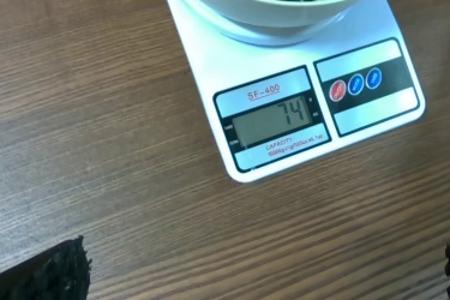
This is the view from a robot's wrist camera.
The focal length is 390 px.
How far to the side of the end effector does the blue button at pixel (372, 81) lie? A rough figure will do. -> Right: 3 in.
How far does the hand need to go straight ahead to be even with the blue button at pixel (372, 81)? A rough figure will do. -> 8 in.
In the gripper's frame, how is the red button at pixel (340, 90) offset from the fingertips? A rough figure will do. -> Right: 2 in / down: 1 in / forward: 7 in.
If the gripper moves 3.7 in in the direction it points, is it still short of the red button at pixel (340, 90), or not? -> Yep.
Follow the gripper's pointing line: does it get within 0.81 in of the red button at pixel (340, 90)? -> Nope.
